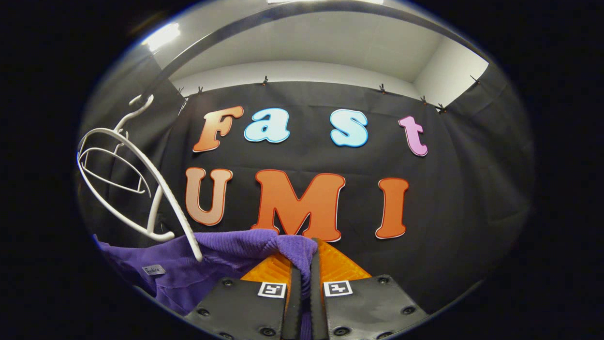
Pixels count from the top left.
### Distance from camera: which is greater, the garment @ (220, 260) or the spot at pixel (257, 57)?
The spot at pixel (257, 57)

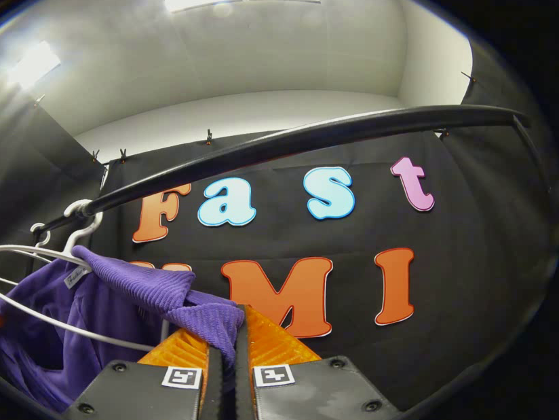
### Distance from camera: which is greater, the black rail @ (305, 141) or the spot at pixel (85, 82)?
The spot at pixel (85, 82)

